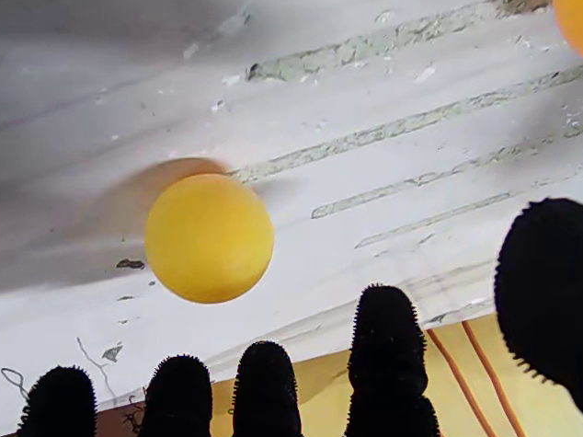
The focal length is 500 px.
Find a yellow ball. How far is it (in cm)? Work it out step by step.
Pixel: (208, 226)
Endpoints: (209, 174), (209, 303)
Span in pixels = 303 − 174 = 129 px
Actual span ≈ 3.8 cm
Distance from the camera = focal length × actual span ÷ span in pixels = 500 × 3.8 ÷ 129 = 14.7 cm
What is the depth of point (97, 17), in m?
0.101
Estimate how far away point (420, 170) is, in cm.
20.8
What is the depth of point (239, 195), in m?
0.150
